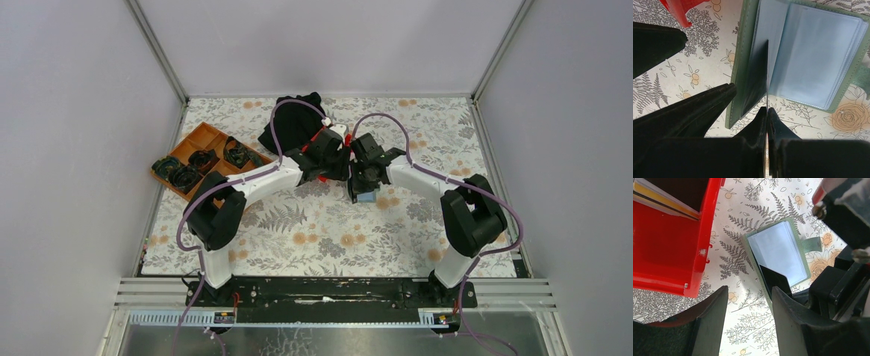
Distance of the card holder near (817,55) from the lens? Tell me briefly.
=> That's 6.1 inches.
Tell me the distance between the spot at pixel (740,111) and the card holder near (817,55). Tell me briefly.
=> Around 3.7 inches.
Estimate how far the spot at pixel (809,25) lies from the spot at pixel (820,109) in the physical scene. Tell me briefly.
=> It comes to 3.8 inches.
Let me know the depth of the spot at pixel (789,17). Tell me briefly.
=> The camera is 5.7 inches from the spot at pixel (789,17).
